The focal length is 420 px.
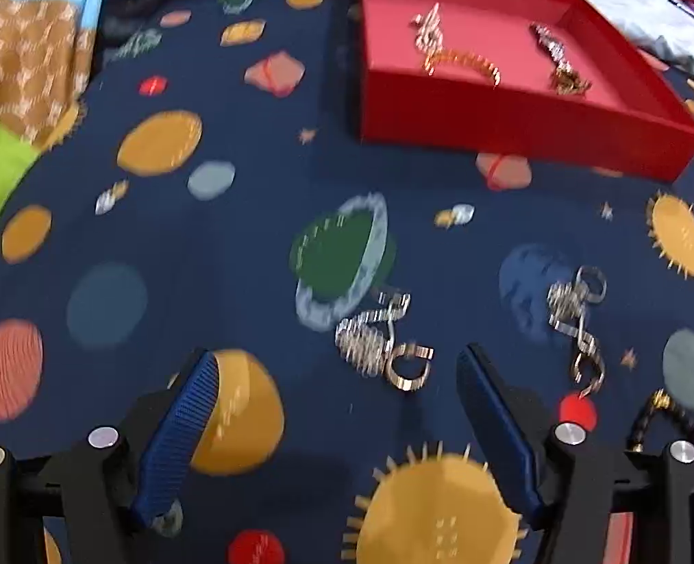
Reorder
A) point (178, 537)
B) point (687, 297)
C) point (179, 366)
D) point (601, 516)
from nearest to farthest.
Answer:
point (601, 516), point (178, 537), point (179, 366), point (687, 297)

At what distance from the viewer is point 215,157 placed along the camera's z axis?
0.214 meters

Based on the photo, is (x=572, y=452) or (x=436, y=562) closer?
(x=572, y=452)

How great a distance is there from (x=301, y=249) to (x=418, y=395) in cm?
8.1

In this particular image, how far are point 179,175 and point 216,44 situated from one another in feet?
0.492

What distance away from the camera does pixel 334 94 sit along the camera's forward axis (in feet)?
0.819

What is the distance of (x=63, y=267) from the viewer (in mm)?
171

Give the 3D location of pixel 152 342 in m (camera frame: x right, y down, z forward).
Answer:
(-0.079, 0.026, 0.159)

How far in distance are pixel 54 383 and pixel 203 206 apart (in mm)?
111

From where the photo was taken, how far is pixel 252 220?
194 mm

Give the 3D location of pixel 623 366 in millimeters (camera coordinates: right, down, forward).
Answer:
(132, 44, 169)

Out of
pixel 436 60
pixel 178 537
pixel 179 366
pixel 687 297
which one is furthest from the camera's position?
pixel 436 60

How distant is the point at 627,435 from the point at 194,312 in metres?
0.199

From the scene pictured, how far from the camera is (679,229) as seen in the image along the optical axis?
0.712 feet

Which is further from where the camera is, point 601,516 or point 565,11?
point 565,11

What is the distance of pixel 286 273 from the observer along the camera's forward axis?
0.181 metres

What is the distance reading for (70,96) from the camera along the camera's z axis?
272 millimetres

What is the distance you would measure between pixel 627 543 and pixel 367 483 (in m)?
0.122

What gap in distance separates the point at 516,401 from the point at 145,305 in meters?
0.148

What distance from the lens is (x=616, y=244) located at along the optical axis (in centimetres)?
20.6

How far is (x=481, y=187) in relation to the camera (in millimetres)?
217

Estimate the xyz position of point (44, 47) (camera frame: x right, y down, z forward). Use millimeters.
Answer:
(-265, -196, 253)

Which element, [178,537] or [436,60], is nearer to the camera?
[178,537]
